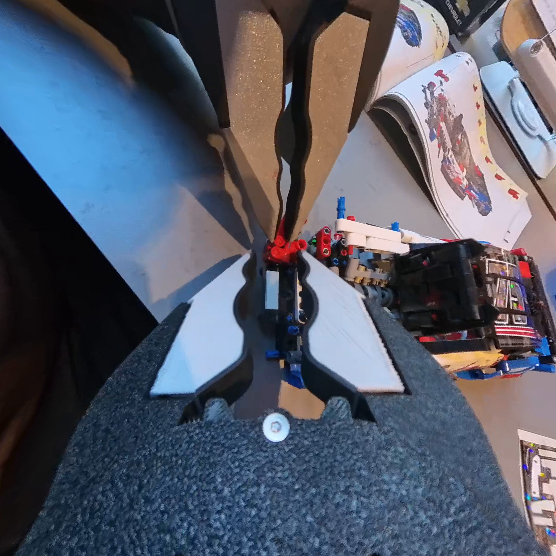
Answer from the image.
measured depth of the black sub-assembly located at (285, 303) (m) ... 0.153
d(the open instruction book located at (451, 144), the black sub-assembly located at (285, 303)) (m) ... 0.303
depth of the open instruction book located at (451, 144) (m) ... 0.285
the point at (527, 382) or the point at (360, 193) in front ... point at (360, 193)
